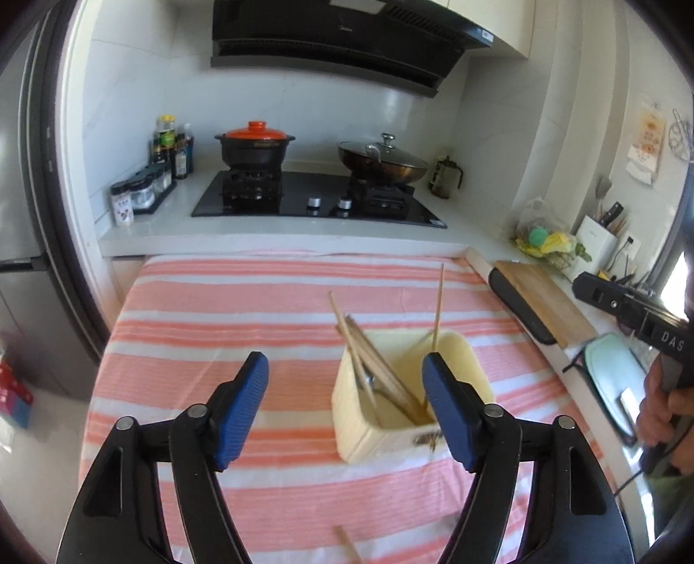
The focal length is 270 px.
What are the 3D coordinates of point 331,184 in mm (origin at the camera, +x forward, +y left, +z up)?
(933, 55, 351)

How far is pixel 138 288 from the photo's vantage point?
1.421ft

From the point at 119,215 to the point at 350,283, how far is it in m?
0.611

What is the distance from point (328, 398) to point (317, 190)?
682mm

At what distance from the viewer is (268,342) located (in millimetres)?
414

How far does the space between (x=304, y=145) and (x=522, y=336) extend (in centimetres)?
101.8

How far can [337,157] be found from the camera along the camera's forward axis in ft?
3.500

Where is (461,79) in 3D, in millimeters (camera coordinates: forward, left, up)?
(920, -539, 947)

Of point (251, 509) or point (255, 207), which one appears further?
point (255, 207)

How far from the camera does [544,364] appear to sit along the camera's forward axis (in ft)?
1.568

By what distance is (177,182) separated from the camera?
2.545 feet

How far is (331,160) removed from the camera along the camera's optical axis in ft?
3.505

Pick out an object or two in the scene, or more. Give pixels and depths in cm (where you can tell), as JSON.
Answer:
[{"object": "lidded wok", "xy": [383, 163], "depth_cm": 72.7}, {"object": "gas stove", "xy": [320, 198]}, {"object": "loose chopstick", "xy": [348, 546]}, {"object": "wooden cutting board", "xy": [547, 299], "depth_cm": 55.8}, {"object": "metal utensil", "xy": [370, 382]}, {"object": "pink striped cloth", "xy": [276, 294], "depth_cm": 50.8}]

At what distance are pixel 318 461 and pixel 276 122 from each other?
1.088m

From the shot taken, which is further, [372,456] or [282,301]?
[282,301]

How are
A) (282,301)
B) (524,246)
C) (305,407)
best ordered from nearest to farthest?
(305,407) → (282,301) → (524,246)

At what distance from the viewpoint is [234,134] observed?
0.653m

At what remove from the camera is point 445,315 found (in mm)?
549
